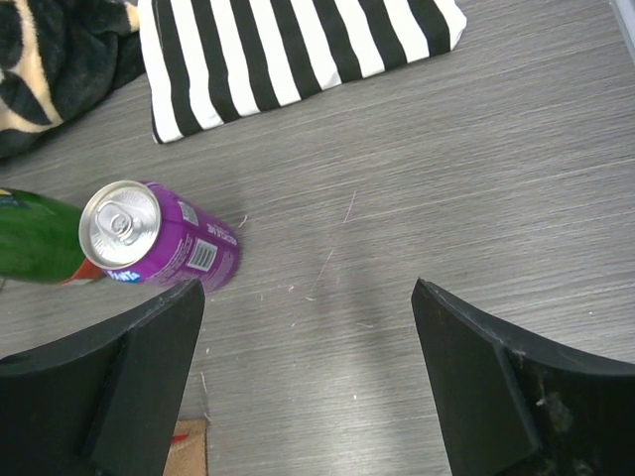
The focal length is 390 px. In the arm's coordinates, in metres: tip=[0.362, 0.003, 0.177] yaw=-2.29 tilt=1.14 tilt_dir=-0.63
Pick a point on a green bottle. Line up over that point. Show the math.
Green bottle: pixel (41, 250)
Where the gripper would land: (350, 318)
Gap right in the picture ≈ -0.212 m
Gap up in the picture ≈ 0.045 m
Picture right, in the arm's axes = (cos(yaw), sin(yaw)) = (cos(-2.29), sin(-2.29)) = (-0.659, -0.752)
Picture up, in the arm's axes = (-sin(yaw), cos(yaw)) = (0.752, -0.659)
Move = gap right × picture right + gap up × picture up = -0.212 × (-0.659, -0.752) + 0.045 × (0.752, -0.659) = (0.174, 0.130) m
Target = tip + move = (0.362, 0.003) + (0.174, 0.130) = (0.536, 0.133) m
Distance to move = √(0.174² + 0.130²) = 0.217 m
Lined up to begin with (within 0.02 m)? 0.217 ≥ 0.02, so no
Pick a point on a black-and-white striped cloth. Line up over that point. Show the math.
Black-and-white striped cloth: pixel (225, 59)
Where the gripper would land: (350, 318)
Gap right in the picture ≈ -0.106 m
Gap up in the picture ≈ 0.238 m
Picture right, in the arm's axes = (cos(yaw), sin(yaw)) = (cos(-2.29), sin(-2.29)) = (-0.659, -0.752)
Picture up, in the arm's axes = (-sin(yaw), cos(yaw)) = (0.752, -0.659)
Move = gap right × picture right + gap up × picture up = -0.106 × (-0.659, -0.752) + 0.238 × (0.752, -0.659) = (0.249, -0.077) m
Target = tip + move = (0.362, 0.003) + (0.249, -0.077) = (0.611, -0.074) m
Distance to move = √(0.249² + (-0.077)²) = 0.261 m
Lined up to begin with (within 0.02 m)? 0.261 ≥ 0.02, so no
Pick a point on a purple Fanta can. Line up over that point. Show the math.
Purple Fanta can: pixel (142, 232)
Where the gripper would land: (350, 318)
Gap right in the picture ≈ -0.108 m
Gap up in the picture ≈ 0.043 m
Picture right, in the arm's axes = (cos(yaw), sin(yaw)) = (cos(-2.29), sin(-2.29)) = (-0.659, -0.752)
Picture up, in the arm's axes = (-sin(yaw), cos(yaw)) = (0.752, -0.659)
Move = gap right × picture right + gap up × picture up = -0.108 × (-0.659, -0.752) + 0.043 × (0.752, -0.659) = (0.104, 0.053) m
Target = tip + move = (0.362, 0.003) + (0.104, 0.053) = (0.466, 0.056) m
Distance to move = √(0.104² + 0.053²) = 0.117 m
Lined up to begin with (within 0.02 m)? 0.117 ≥ 0.02, so no
